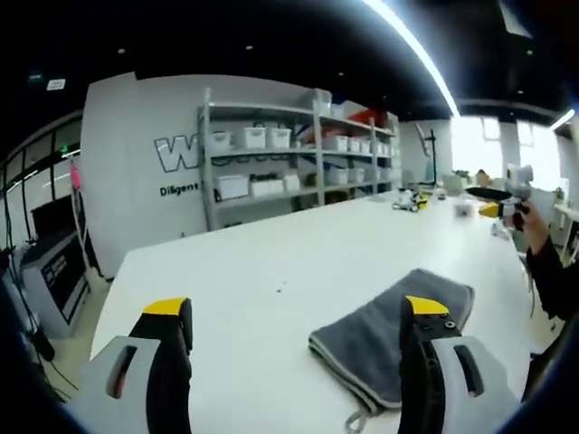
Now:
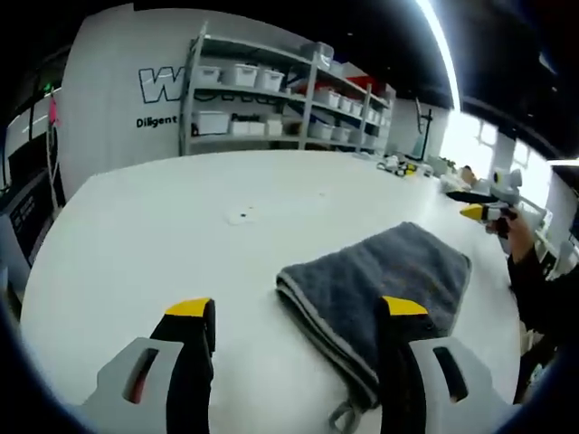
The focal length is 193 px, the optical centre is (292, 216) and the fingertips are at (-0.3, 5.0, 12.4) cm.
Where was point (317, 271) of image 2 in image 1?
[338, 330]
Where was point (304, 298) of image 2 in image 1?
[328, 351]
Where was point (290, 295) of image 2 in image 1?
[319, 350]
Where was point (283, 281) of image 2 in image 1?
[313, 341]
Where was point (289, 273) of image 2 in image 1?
[316, 335]
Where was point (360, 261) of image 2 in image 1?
[368, 318]
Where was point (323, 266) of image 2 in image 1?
[342, 325]
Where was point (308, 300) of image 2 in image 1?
[331, 352]
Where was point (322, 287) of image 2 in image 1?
[341, 342]
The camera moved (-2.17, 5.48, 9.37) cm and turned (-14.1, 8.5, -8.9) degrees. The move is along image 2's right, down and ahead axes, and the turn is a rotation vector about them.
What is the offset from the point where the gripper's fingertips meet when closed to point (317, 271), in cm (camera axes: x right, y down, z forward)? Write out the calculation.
In image 1: (338, 330)
Lens distortion: too large to triangulate
Depth ≈ 20.2 cm
Right of the camera ≈ 2.8 cm
Down from the camera ≈ 6.0 cm
Offset = (right, down, depth) - fingertips = (2.8, 6.0, 20.2) - (-0.3, 5.0, 12.4) = (3.1, 1.0, 7.8) cm
Would the fingertips close on that exact spot? no
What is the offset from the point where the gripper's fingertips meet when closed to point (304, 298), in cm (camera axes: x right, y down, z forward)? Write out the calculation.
In image 1: (328, 351)
Lens distortion: too large to triangulate
Depth ≈ 16.7 cm
Right of the camera ≈ 1.1 cm
Down from the camera ≈ 7.7 cm
Offset = (right, down, depth) - fingertips = (1.1, 7.7, 16.7) - (-0.3, 5.0, 12.4) = (1.4, 2.7, 4.3) cm
Would the fingertips close on that exact spot? no
